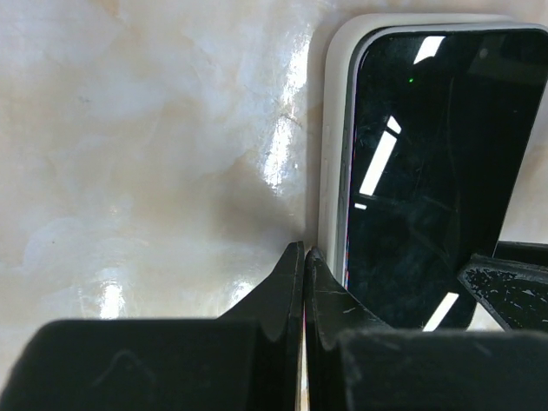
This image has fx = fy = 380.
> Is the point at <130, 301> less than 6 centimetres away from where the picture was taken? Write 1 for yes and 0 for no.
0
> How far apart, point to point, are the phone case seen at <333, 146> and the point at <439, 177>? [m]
0.04 metres.
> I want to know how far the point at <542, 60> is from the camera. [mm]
123 millimetres.
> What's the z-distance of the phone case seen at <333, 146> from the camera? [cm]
13 centimetres.
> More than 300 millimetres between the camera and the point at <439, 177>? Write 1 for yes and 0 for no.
0
